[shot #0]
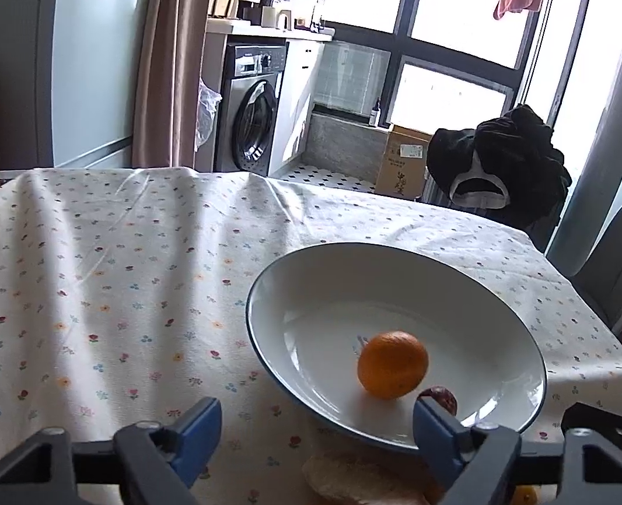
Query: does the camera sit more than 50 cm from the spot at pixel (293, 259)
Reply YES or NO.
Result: NO
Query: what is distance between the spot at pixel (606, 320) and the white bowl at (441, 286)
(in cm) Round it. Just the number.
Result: 98
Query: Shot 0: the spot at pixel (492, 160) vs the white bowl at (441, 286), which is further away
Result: spot at pixel (492, 160)
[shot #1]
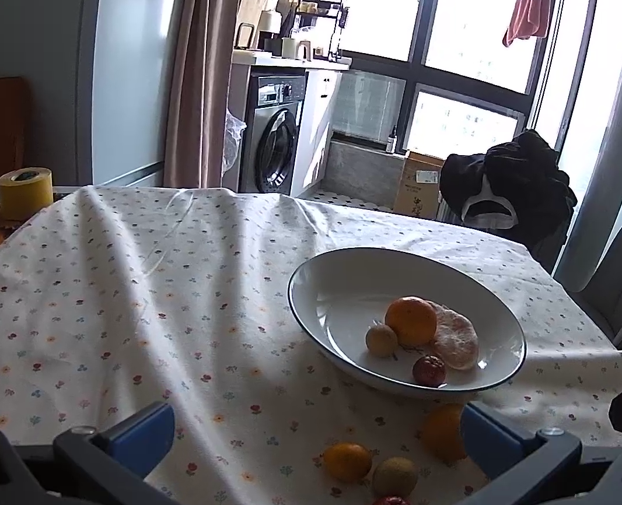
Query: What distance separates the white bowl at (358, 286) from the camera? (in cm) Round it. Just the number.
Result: 41
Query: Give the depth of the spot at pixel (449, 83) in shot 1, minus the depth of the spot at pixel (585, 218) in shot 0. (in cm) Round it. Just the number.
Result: 148
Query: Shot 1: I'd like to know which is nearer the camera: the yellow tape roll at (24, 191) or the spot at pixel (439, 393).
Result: spot at pixel (439, 393)
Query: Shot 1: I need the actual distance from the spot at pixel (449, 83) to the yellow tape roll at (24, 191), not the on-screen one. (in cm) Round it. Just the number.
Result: 275
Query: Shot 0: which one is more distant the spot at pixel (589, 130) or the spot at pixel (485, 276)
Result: spot at pixel (589, 130)
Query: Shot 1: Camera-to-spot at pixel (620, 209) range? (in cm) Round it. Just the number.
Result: 115
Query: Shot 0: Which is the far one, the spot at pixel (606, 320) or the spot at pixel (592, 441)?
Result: spot at pixel (606, 320)
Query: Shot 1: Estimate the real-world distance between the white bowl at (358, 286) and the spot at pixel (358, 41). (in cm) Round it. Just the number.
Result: 283
